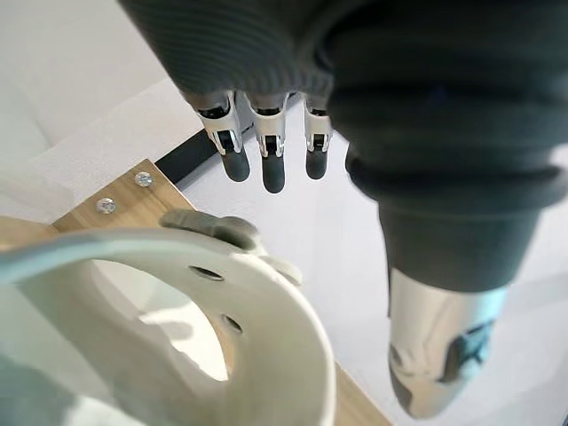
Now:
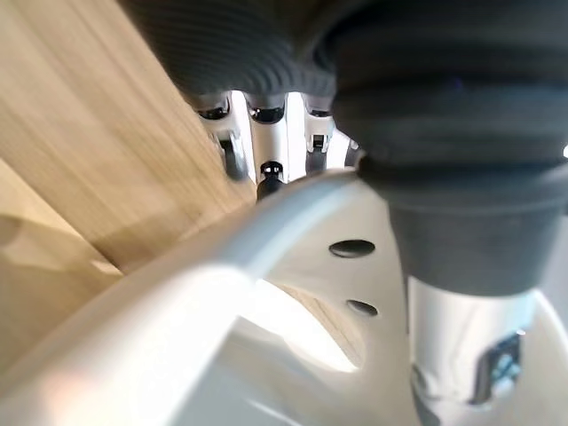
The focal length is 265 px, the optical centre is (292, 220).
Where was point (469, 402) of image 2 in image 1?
on the gripper
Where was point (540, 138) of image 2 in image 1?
on the gripper
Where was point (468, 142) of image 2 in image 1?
on the gripper
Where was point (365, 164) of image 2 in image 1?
on the gripper
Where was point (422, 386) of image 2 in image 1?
on the gripper
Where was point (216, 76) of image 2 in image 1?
on the gripper
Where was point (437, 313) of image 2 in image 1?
on the gripper
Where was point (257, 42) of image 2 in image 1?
on the gripper
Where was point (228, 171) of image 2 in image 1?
on the gripper
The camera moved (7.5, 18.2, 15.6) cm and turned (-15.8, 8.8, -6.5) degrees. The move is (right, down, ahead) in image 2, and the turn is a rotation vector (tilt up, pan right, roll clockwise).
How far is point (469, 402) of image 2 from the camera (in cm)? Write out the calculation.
Same point in image 1: it moves with the camera, so can't triangulate
Depth by eye ≈ 7.5 cm
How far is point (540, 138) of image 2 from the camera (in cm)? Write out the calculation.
Same point in image 1: it moves with the camera, so can't triangulate
Depth by eye ≈ 4.3 cm
